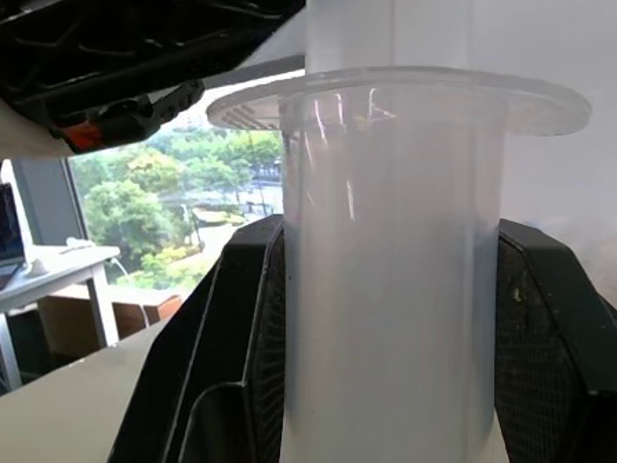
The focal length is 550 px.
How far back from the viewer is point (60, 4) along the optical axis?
10.1 centimetres

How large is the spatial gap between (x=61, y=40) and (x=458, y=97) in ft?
0.260

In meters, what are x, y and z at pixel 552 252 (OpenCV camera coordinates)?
(0.035, 0.003, 0.078)

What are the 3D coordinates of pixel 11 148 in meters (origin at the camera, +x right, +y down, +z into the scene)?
(-0.087, -0.024, 0.157)

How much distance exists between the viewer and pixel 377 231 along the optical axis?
7.8 cm

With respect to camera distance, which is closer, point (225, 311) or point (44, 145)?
point (225, 311)

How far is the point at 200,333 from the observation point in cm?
6.9

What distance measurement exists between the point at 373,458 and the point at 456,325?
2.4 cm

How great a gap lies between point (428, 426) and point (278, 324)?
1.04 inches

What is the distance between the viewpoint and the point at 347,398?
0.081 metres

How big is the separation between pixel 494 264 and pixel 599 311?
0.059 feet

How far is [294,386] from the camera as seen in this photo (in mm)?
87

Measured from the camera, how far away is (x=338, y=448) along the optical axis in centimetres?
8.5

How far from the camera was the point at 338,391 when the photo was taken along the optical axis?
3.22 inches

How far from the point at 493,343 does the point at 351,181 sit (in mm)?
32

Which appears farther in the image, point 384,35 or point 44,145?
point 44,145

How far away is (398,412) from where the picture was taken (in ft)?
0.262

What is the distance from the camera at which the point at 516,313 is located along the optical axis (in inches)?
3.03

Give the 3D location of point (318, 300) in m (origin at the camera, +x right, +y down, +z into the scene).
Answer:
(0.001, 0.010, 0.083)

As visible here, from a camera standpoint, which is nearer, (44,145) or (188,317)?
(188,317)

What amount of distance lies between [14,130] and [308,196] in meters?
0.104
